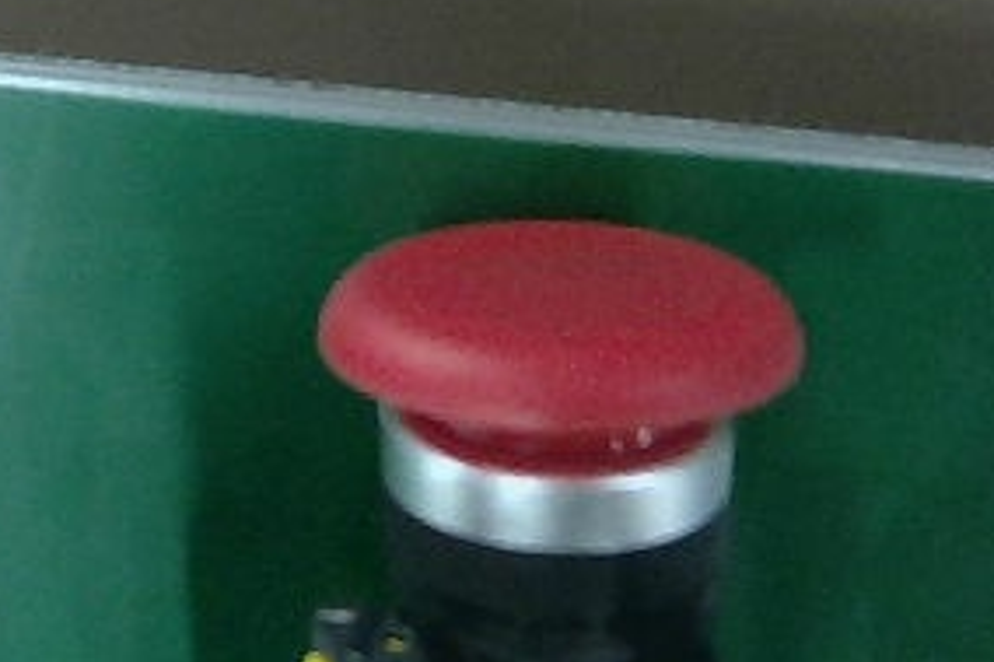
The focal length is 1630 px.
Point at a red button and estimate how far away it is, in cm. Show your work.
Pixel: (523, 327)
Edges: (320, 329), (799, 329)
Apparent size = 799 − 320 = 479 px
Physical size ≈ 4.2 cm
Depth = focal length × physical size ÷ apparent size = 1630 × 4.2 ÷ 479 = 14.3 cm
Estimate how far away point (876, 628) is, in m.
0.16
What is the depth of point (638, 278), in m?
0.14
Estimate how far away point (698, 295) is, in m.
0.14
